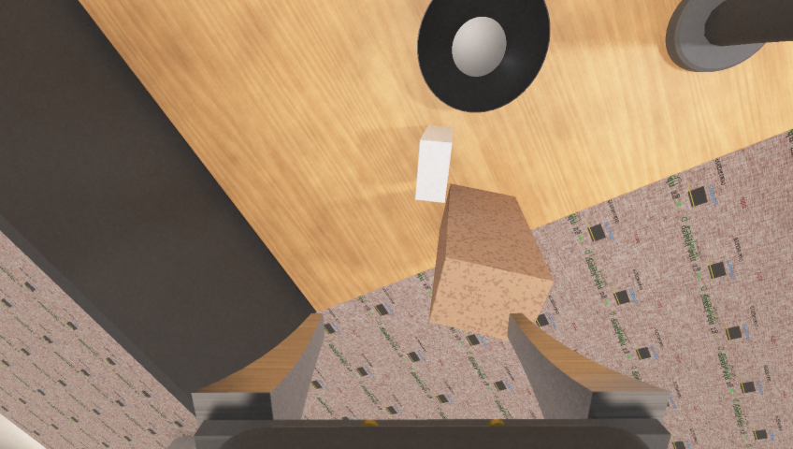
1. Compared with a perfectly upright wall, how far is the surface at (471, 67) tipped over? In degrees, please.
90°
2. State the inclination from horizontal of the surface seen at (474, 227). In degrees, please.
90°
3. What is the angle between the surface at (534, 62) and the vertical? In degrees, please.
34°
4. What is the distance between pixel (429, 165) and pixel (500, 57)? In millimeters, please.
163 millimetres
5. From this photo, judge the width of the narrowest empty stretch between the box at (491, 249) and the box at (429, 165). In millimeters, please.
12 millimetres
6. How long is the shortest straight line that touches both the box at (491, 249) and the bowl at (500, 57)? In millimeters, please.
102 millimetres
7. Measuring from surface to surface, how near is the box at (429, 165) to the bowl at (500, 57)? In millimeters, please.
26 millimetres
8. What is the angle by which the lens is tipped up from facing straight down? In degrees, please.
27°
